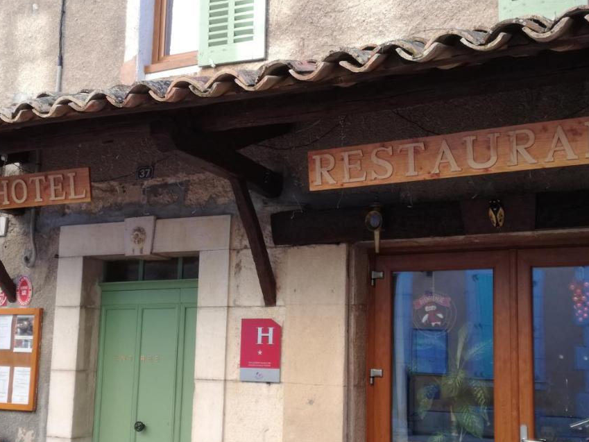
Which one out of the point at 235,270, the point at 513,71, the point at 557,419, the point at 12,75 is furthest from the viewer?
the point at 12,75

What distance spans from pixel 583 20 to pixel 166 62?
374cm

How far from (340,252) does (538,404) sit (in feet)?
4.83

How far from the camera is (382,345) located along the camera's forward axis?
4.63 m

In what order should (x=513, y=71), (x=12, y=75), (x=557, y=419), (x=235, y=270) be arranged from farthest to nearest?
(x=12, y=75)
(x=235, y=270)
(x=557, y=419)
(x=513, y=71)

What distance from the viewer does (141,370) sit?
213 inches

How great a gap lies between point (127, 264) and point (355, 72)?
3216mm

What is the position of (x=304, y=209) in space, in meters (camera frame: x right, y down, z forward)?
(0.06, -0.07, 4.73)

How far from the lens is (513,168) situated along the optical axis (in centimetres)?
348

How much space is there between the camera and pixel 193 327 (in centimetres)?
529

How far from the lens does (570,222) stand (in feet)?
12.9

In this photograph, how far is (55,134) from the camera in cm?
432

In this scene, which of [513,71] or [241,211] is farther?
[241,211]

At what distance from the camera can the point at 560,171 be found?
13.4 feet

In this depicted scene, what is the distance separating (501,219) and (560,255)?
463 mm

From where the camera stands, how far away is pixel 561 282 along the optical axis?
13.9ft

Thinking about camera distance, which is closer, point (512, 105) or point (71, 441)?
point (512, 105)

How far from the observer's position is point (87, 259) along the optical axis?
5589 mm

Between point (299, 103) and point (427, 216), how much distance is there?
1.13 meters

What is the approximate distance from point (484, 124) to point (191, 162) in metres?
1.73

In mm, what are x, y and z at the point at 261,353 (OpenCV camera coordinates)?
(-213, 867, 4717)

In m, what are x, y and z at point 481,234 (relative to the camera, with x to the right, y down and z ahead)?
(1.07, 0.08, 4.18)

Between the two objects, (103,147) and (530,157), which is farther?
(103,147)
